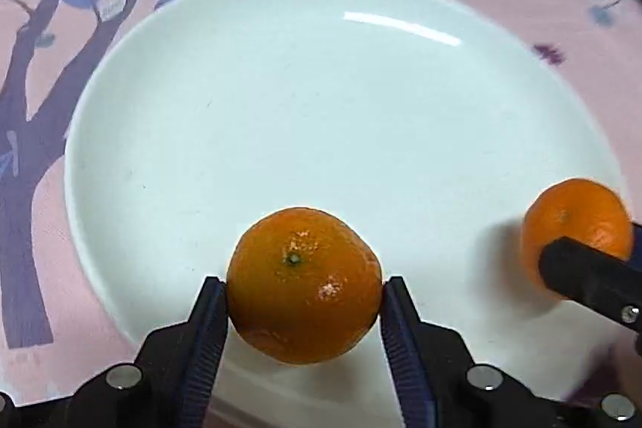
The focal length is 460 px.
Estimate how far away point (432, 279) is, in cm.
18.2
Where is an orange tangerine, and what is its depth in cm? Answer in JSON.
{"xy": [304, 283], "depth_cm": 11.1}
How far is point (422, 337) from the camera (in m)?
0.09
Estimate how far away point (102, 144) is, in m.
0.17
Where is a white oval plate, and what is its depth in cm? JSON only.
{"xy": [309, 103], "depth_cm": 23.1}
